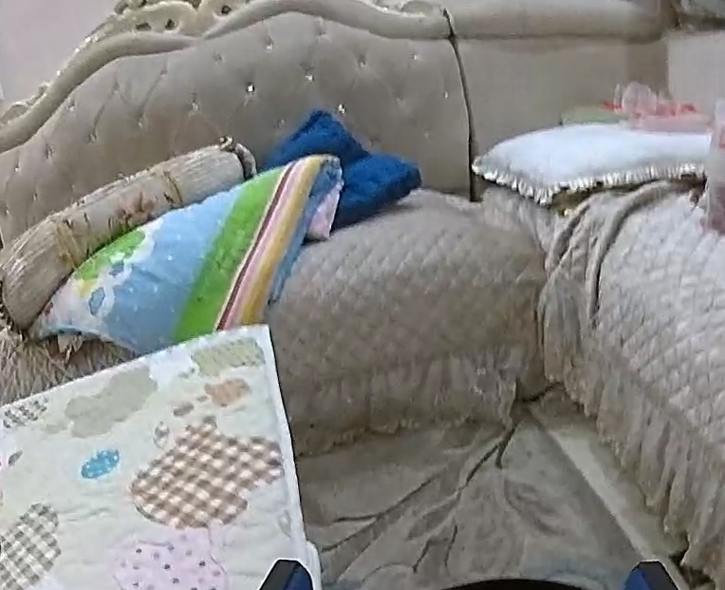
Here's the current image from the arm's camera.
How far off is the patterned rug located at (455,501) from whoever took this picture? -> Depth: 102.5 centimeters.
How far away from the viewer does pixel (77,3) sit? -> Roughly 162.4 centimeters from the viewpoint.
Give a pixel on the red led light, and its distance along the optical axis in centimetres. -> I can't see the red led light here.
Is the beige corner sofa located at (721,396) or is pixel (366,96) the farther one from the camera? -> That would be pixel (366,96).
